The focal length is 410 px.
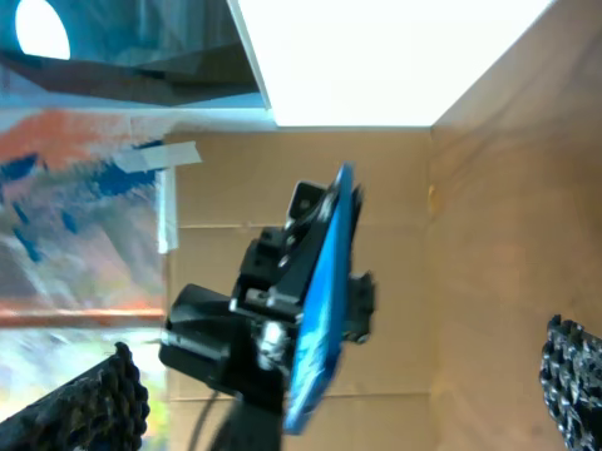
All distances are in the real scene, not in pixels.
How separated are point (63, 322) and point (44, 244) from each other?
168 mm

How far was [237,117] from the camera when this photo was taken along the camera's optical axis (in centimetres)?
90.4

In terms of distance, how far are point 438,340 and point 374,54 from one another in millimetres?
605

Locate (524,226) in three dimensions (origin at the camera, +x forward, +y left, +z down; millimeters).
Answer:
(497, -285, 1)

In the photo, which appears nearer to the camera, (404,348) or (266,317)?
(266,317)

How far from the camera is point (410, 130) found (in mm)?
908

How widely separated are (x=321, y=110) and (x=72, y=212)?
568mm

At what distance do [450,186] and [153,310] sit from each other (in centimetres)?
66.9

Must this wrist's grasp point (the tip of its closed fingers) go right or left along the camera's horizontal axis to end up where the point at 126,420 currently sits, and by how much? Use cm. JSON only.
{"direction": "left", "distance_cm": 4.4}

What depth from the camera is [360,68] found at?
0.628 metres

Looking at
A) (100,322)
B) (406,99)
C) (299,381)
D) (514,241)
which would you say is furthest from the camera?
(100,322)

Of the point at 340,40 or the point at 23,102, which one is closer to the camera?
the point at 340,40

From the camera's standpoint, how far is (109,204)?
2.924ft

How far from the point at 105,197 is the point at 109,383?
0.893m

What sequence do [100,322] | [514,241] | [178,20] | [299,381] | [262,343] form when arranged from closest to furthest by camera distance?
1. [299,381]
2. [262,343]
3. [514,241]
4. [178,20]
5. [100,322]

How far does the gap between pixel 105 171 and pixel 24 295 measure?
30.8 centimetres

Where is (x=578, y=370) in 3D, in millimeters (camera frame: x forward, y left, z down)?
(78, -56, 29)

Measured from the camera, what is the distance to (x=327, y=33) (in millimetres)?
532

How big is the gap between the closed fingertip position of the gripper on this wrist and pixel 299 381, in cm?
9.9

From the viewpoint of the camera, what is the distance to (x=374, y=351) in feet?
2.993

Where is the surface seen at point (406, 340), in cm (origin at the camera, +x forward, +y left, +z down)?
(91.0, -24.2, 26.1)

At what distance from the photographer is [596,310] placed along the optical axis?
14.45 inches

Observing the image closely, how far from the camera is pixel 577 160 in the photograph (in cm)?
39.1

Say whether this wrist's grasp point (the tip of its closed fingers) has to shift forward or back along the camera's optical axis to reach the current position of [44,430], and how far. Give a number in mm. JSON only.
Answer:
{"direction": "back", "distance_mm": 27}

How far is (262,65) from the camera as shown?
0.641 m

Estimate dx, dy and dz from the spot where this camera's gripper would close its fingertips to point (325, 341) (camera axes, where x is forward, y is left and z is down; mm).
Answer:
(70, -4, 13)

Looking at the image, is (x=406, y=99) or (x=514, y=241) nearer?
(x=514, y=241)
